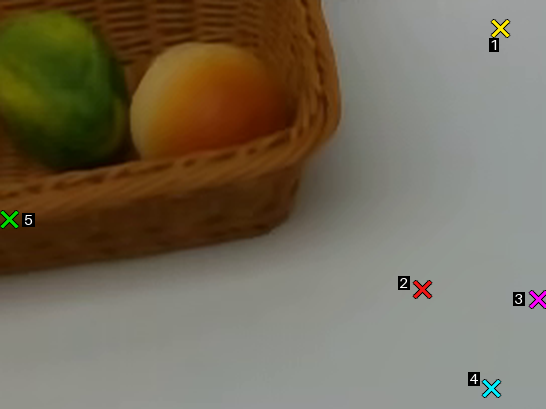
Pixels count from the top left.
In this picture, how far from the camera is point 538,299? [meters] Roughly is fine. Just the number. 0.51
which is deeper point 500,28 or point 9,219 point 500,28
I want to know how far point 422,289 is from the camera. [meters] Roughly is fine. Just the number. 0.52
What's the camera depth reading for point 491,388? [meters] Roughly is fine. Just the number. 0.48
